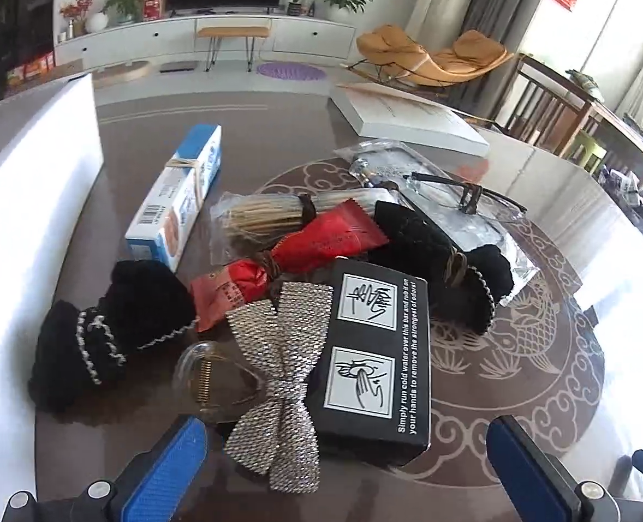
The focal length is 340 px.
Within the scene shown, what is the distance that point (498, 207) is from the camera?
13.19 inches

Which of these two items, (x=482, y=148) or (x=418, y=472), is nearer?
(x=418, y=472)

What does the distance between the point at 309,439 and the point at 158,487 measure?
0.062 meters

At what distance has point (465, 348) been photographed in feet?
0.646

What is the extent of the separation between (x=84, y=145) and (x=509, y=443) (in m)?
0.307

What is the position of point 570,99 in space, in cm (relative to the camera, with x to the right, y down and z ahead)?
(163.5, -121.8, 164.2)

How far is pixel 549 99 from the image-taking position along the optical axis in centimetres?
164.9

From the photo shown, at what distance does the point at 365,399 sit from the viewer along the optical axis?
129mm

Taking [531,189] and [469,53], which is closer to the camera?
[531,189]

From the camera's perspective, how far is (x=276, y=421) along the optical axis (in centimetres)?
11.6

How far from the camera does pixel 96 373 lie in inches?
4.81

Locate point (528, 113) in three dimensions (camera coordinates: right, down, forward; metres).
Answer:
(1.377, -1.097, 1.850)

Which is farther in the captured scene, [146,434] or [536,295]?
[536,295]

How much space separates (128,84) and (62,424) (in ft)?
7.853

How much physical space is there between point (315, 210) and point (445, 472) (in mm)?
172

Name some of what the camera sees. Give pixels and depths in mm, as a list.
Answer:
- black printed box (380, 359): 143 mm
- silver rhinestone bow clip (283, 381): 122 mm
- white flat box (408, 119): 390 mm
- blue-white box (178, 201): 191 mm

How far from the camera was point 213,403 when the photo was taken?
14.6 cm

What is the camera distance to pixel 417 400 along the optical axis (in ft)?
0.434
